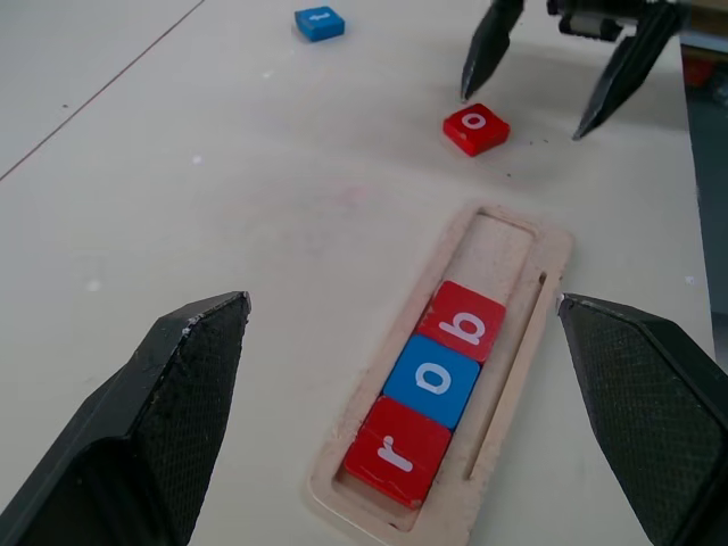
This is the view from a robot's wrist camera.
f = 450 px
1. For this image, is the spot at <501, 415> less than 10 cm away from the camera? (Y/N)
N
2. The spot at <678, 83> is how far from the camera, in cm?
31.2 cm
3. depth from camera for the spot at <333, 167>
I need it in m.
0.253 m
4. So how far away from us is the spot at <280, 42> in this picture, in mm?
319 mm
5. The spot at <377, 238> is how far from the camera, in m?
0.225 m
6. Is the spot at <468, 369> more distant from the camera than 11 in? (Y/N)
N
